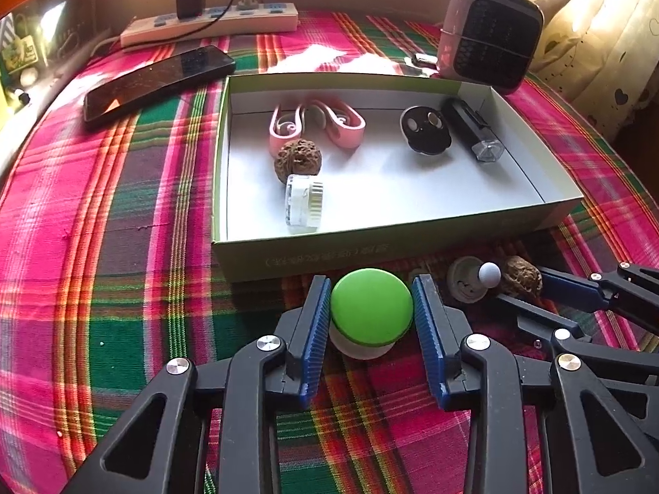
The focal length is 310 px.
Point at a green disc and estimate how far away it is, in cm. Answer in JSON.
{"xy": [369, 304], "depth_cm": 9.9}
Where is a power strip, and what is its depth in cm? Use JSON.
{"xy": [272, 17], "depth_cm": 33.6}
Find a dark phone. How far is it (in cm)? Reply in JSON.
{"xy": [152, 82], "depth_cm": 21.6}
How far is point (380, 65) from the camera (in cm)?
32.9
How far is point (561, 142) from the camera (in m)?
0.32
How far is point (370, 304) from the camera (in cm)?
9.9
